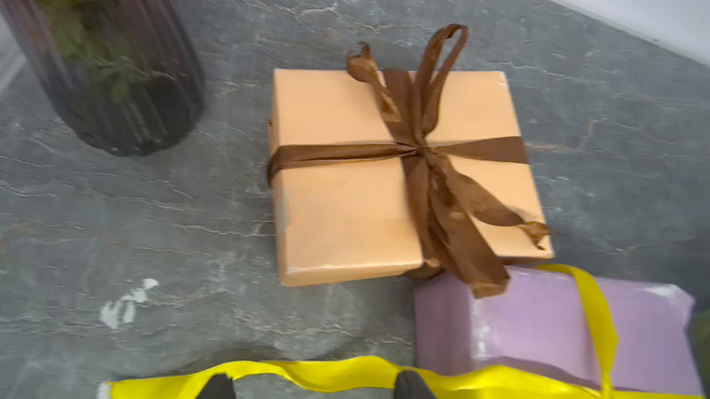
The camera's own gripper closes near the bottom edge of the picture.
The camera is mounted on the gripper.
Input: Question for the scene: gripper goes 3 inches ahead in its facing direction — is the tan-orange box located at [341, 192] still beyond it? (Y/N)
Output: Y
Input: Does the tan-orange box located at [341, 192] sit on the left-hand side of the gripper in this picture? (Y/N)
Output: N
